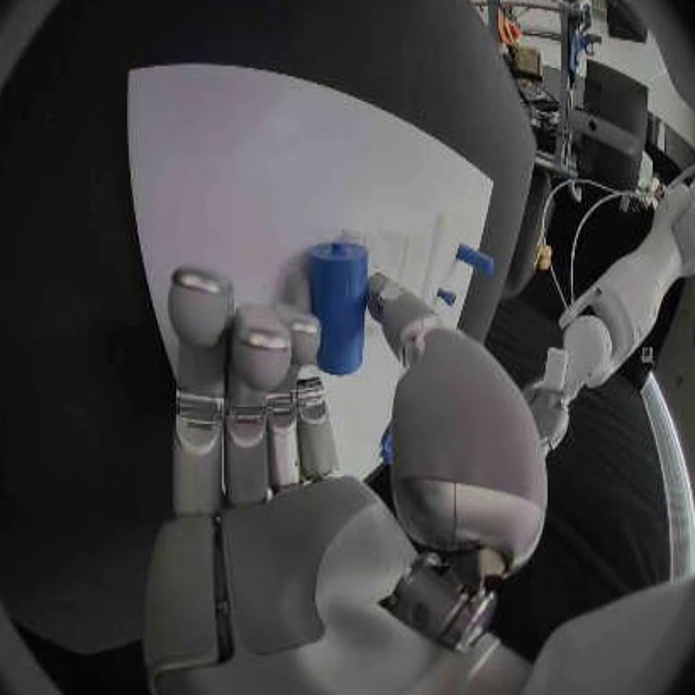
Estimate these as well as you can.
distance camera to point column 336, row 144 ... 4.1 in
spatial distance point column 407, row 256 to point column 485, row 136 ... 7.4 in
range to point column 238, row 231 ... 3.7 in
depth gap point column 485, row 136 vs point column 168, row 451 ... 3.4 in
point column 441, row 136 depth (from camera) ... 6.3 in
point column 153, row 414-point column 407, row 256 closer to camera ... Point column 153, row 414
point column 238, row 231 to point column 168, row 451 dist ... 4.9 in
